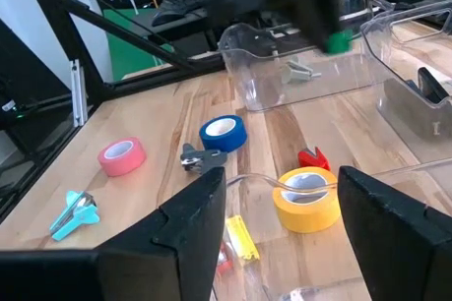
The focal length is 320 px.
How far should the jaws open to grab the blue roll located at <223, 132>?
[1] 0.020 m [2] 0.012 m [3] 0.033 m [4] 0.056 m
[4] 0.056 m
Identify the one closer to the camera: the teal staple remover located at <78, 213> or the blue roll located at <223, 132>.
[1] the blue roll [2] the teal staple remover
[2] the teal staple remover
Figure out whether the yellow tape roll located at <307, 211> or the pink tape roll located at <122, 156> is nearer the camera.
[1] the yellow tape roll [2] the pink tape roll
[1] the yellow tape roll
